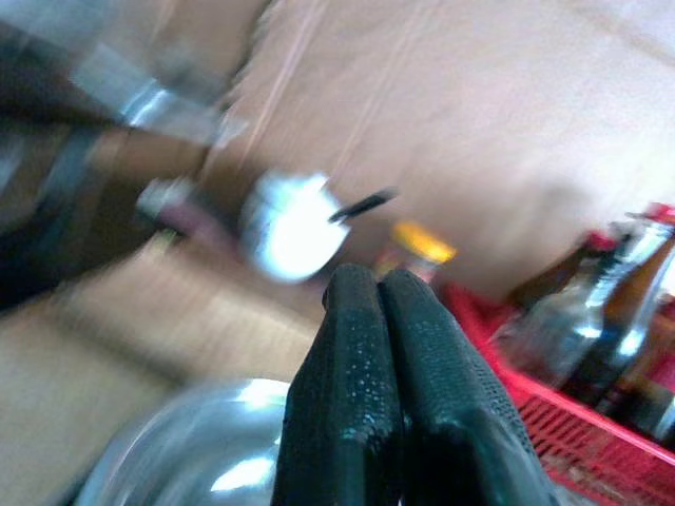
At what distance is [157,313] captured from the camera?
0.958 ft

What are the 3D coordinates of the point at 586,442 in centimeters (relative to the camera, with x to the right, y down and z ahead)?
(22.2, 17.4, 38.2)

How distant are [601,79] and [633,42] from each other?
0.163ft

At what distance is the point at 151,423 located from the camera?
0.162 m

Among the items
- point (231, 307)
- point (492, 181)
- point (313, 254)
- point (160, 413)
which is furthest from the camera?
point (492, 181)

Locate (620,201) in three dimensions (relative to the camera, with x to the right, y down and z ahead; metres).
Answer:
(0.365, -0.059, 0.552)

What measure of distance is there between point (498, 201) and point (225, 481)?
1.590ft

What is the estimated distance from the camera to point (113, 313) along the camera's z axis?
26.5cm

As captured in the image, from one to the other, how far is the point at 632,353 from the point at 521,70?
0.342 meters

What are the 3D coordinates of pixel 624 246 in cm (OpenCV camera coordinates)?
(26.6, -0.2, 39.7)

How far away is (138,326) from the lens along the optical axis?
0.267m

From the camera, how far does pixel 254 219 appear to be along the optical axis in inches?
18.78

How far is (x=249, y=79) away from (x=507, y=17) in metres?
0.323

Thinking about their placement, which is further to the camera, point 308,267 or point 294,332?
point 308,267

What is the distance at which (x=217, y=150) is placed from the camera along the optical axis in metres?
0.576

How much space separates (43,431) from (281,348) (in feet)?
0.570

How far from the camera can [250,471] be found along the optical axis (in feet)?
0.641

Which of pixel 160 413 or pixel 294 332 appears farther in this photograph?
pixel 294 332

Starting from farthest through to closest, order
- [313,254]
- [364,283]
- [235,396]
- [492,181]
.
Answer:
1. [492,181]
2. [313,254]
3. [235,396]
4. [364,283]

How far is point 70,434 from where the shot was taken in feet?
0.626

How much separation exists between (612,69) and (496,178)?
0.595ft

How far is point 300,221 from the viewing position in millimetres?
459

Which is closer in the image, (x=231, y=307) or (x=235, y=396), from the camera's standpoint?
(x=235, y=396)
